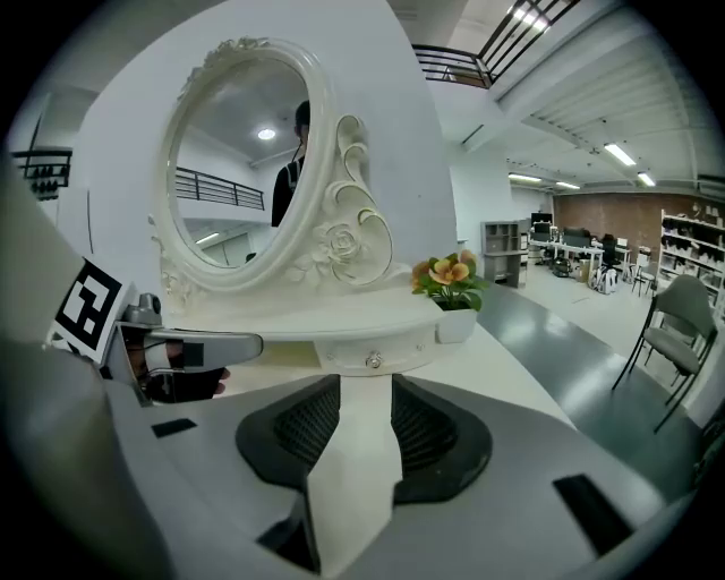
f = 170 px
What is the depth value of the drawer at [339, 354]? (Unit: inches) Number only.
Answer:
8.8
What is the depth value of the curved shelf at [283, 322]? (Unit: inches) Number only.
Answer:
9.6
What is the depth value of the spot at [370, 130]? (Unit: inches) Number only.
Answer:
9.9
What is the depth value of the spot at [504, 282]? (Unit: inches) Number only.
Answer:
110.7
